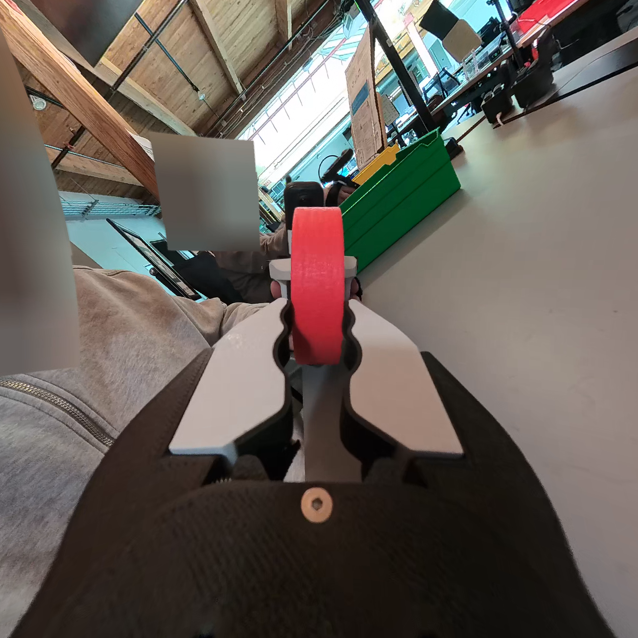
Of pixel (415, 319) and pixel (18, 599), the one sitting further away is pixel (415, 319).
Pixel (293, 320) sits 13 cm from the camera.
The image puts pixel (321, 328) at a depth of 13 cm.
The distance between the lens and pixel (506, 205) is 32 cm.
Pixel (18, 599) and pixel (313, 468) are 18 cm apart.
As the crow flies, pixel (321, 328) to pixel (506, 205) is 32 cm.
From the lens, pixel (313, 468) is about 22 cm away.
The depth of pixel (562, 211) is 24 cm.
